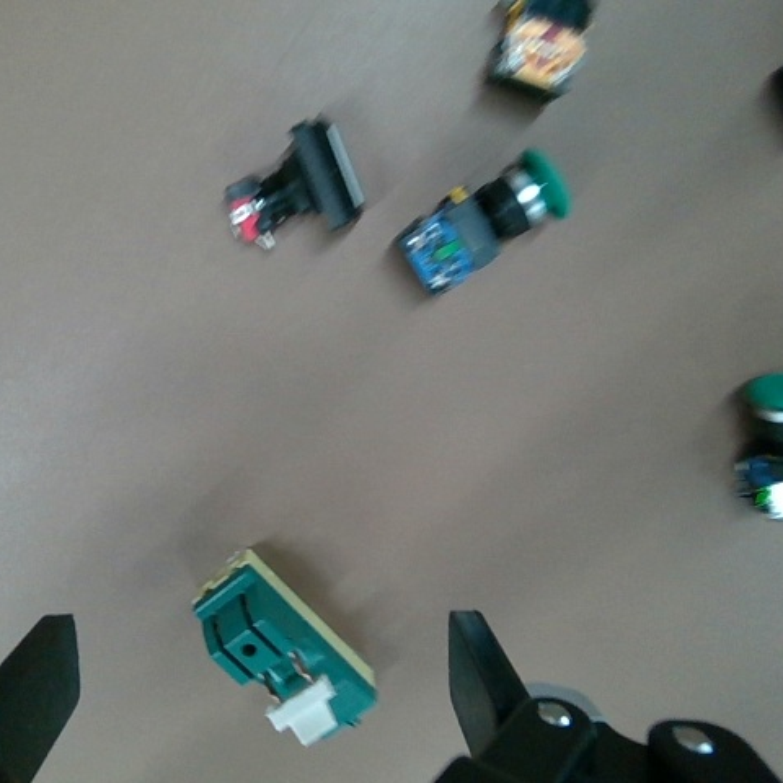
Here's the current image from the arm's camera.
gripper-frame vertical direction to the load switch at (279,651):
down
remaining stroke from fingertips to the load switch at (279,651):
0.172 metres
